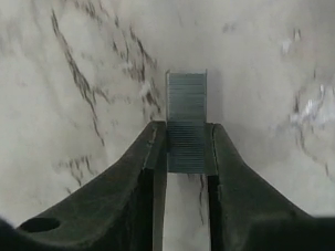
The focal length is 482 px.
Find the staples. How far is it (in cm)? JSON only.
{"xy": [186, 107], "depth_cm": 16.0}
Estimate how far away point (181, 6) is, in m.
0.16
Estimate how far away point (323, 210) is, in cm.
16.7
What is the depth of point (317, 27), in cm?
15.9
